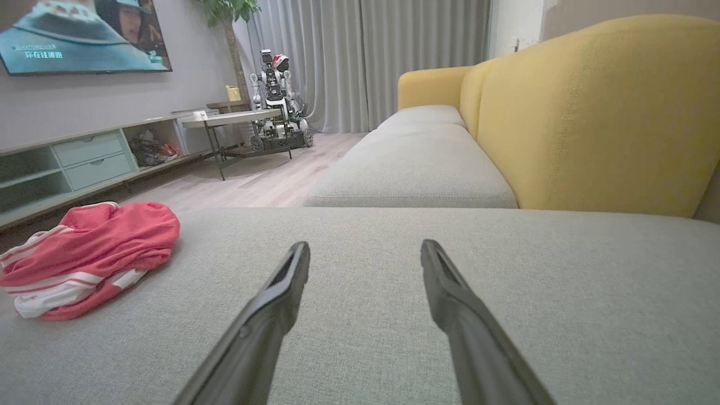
Query: Which is the more faraway one, the garment at (84, 252) or the low cabinet at (84, 160)?
Result: low cabinet
Query: depth of the point at (216, 293)
Give it in meters. A rough figure will do. Leave out the unit.
Result: 0.3
Query: Measure how far the point at (426, 22) and the point at (149, 16) are from each other. Give it in meters. A rough figure will do. Leave out the unit.
Result: 2.8
Query: Is the point at (376, 223) nearer the camera than the point at (149, 16) is?
Result: Yes
Query: Distance of the point at (269, 198) from camera < 2.2 m?
Result: Yes
